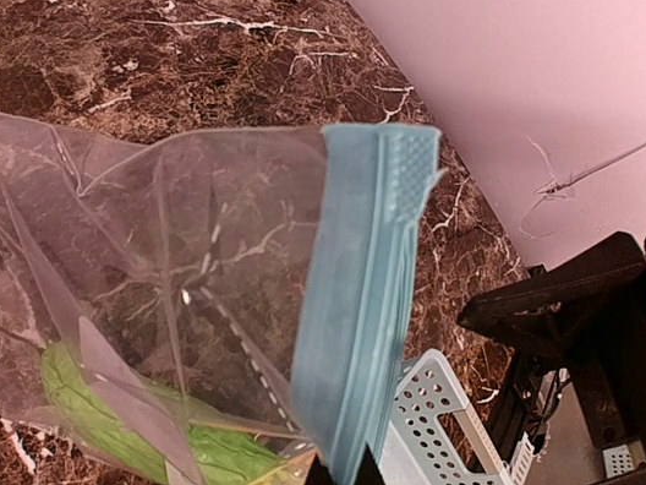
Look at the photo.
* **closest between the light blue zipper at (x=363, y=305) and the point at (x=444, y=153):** The light blue zipper at (x=363, y=305)
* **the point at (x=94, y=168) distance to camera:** 27.0 cm
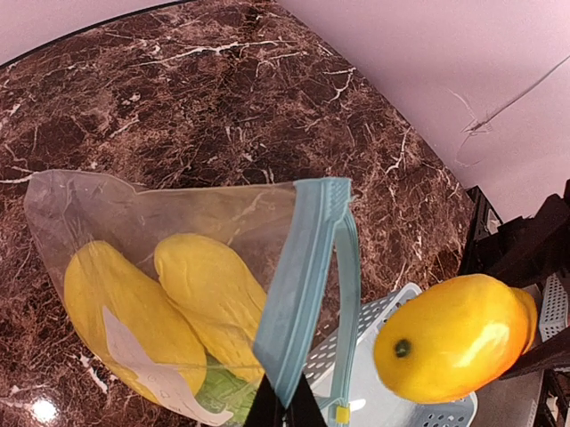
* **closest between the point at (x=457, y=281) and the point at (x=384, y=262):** The point at (x=457, y=281)
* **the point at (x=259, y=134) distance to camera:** 39.6 cm
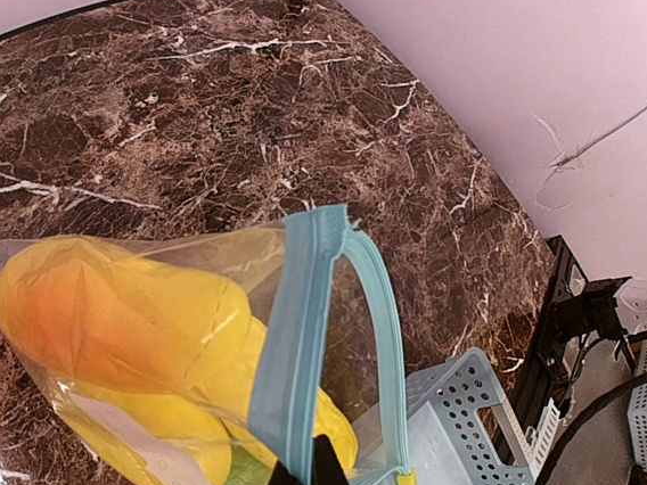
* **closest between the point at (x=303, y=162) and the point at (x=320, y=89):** The point at (x=303, y=162)
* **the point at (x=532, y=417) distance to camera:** 44.7 cm
